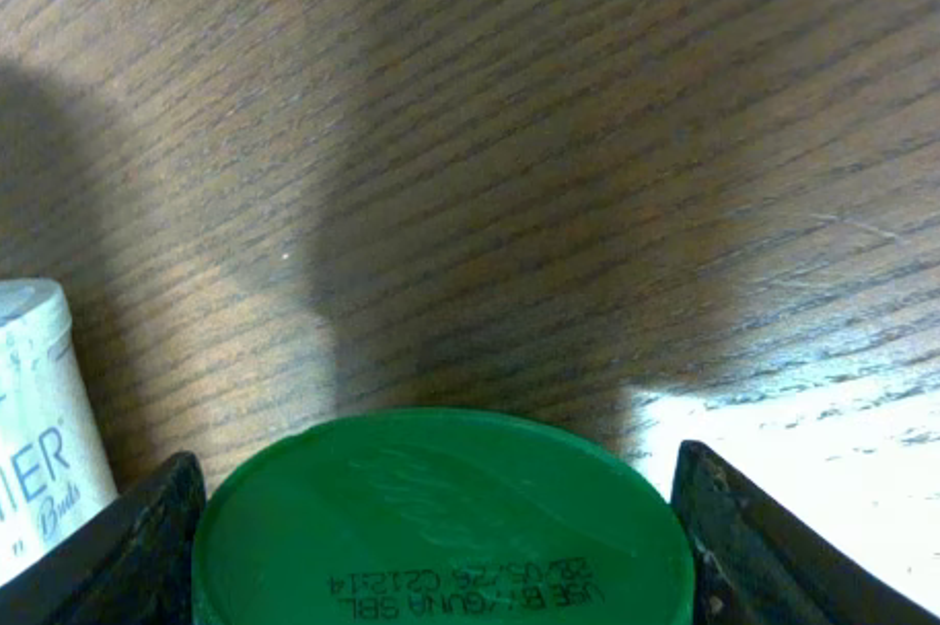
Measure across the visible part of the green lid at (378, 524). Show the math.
True size ≈ 6.0 cm
Edge pixels: (200, 524), (677, 524)
Size in pixels = 677 - 200 = 477 px
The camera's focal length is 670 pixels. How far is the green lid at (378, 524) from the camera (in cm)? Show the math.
Depth = focal length · true size / size in pixels = 670 · 6.0 / 477 = 8.4 cm
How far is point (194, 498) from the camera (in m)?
0.085
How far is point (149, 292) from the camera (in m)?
0.138
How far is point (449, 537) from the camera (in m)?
0.081
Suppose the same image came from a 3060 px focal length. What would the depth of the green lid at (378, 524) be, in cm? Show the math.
Depth = focal length · true size / size in pixels = 3060 · 6.0 / 477 = 38.5 cm
